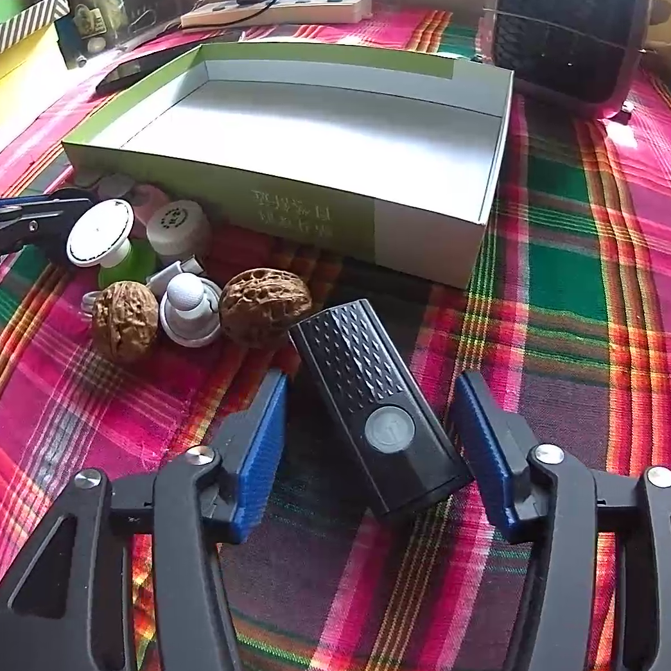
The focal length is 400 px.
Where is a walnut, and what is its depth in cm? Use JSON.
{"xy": [260, 304], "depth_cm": 11.7}
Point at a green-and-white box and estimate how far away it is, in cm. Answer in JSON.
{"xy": [366, 154], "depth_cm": 20.5}
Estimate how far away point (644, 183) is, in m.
0.201
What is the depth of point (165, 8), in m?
0.503
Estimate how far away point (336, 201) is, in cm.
13.7
